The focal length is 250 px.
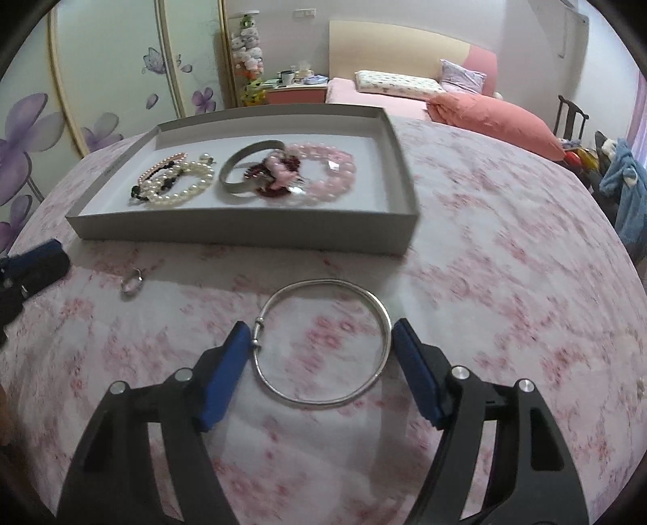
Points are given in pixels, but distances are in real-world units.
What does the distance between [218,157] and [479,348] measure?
293 millimetres

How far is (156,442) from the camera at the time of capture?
81 millimetres

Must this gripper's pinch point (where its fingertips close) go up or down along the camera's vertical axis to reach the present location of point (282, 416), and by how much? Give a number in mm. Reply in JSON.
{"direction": "down", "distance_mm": 34}

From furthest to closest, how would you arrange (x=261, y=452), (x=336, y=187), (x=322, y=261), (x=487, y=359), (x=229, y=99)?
(x=229, y=99) > (x=336, y=187) > (x=322, y=261) > (x=487, y=359) > (x=261, y=452)

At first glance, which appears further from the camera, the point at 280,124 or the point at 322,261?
the point at 280,124

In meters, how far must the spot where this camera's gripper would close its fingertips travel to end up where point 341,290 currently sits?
0.026

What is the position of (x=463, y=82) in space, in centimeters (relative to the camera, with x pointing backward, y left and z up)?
(-138.2, -116.0, 148.8)

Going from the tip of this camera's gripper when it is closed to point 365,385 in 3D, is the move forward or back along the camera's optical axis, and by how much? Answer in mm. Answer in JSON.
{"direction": "back", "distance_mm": 22}

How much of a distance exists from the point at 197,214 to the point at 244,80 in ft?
7.201

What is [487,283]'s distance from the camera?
140mm

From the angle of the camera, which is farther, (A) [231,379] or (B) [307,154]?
(B) [307,154]

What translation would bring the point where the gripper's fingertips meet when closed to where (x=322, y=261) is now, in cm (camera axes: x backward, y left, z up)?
(-2.4, 0.1, 3.8)

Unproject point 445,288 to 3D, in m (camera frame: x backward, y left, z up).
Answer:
(-0.139, -0.075, -0.015)

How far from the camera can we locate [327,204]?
0.184m

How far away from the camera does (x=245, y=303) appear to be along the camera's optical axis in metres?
0.136

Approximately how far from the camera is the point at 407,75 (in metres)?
1.533

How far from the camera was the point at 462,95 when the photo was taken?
89.0 cm

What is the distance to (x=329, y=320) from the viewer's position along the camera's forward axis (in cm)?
12.9

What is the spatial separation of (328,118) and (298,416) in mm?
299

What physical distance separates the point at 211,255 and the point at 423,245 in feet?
0.473

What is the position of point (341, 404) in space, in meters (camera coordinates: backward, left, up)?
(-0.101, -0.009, -0.065)

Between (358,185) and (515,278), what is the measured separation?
5.77 inches

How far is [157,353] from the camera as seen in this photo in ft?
0.372

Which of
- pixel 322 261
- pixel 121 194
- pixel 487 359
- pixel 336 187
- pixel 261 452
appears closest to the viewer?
pixel 261 452

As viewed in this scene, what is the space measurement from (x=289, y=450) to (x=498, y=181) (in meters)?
0.309

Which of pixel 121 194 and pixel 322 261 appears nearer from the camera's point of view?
pixel 322 261

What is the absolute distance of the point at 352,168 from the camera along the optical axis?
0.661ft
